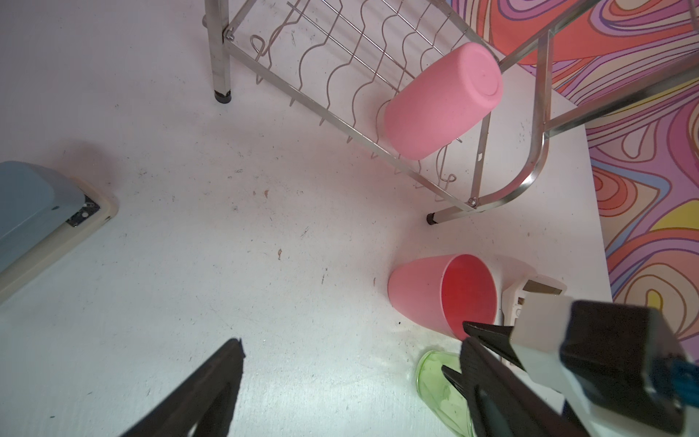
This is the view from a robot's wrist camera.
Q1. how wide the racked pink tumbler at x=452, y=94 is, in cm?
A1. Roughly 6.9 cm

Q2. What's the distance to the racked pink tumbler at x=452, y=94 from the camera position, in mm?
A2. Roughly 217 mm

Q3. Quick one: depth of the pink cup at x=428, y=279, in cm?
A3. Roughly 24.6 cm

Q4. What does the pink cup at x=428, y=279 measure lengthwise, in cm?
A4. Roughly 11.4 cm

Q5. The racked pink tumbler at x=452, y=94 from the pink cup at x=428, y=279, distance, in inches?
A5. Roughly 6.5 in

